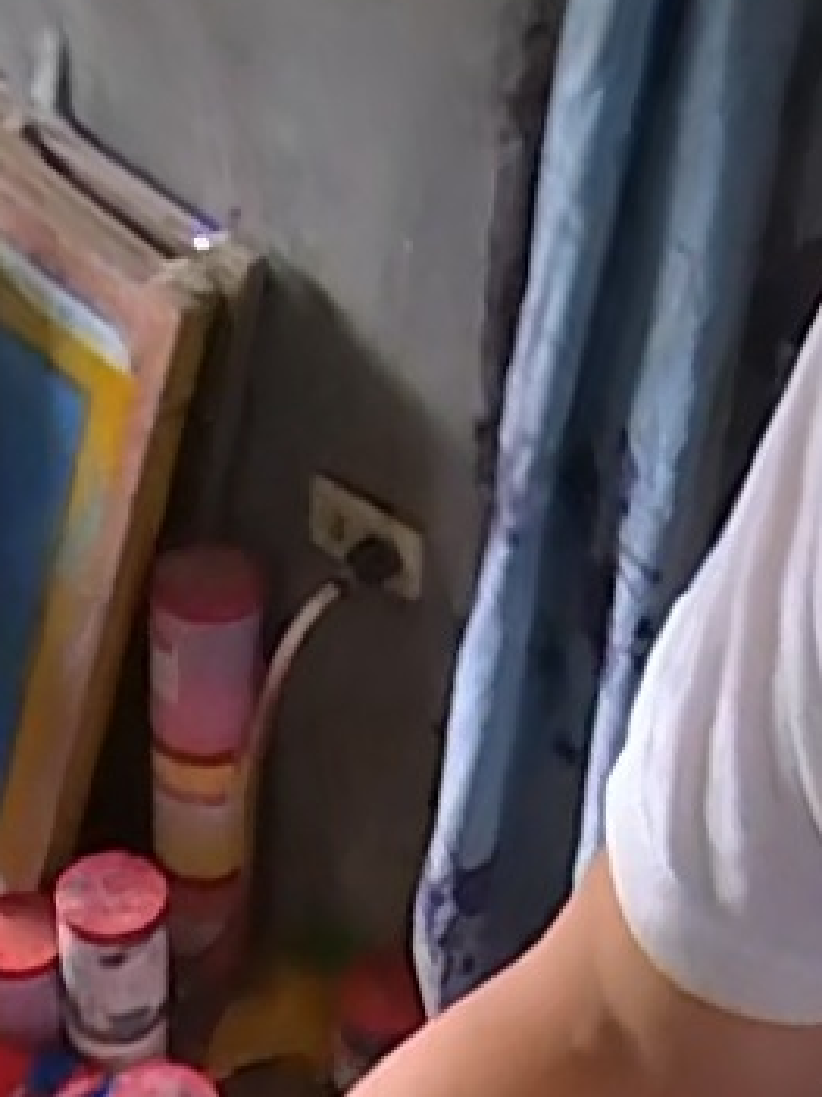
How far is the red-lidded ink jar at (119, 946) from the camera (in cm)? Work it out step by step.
Edge pixels: (109, 850), (115, 1067)
Physical span ≈ 20.1 cm
Span in the image = sqrt((115 - 109)^2 + (1067 - 850)^2) = 217 px
Focal length ≈ 1790 px
Distance from the camera = focal length * physical span / span in the image = 1790 * 20.1 / 217 = 165.8 cm
